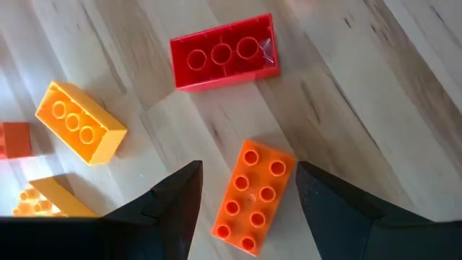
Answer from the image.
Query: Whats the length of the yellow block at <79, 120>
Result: 6.8 cm
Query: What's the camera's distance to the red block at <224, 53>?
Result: 13.8 cm
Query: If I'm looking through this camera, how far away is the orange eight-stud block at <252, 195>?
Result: 13.5 cm
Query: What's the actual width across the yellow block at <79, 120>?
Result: 3.7 cm
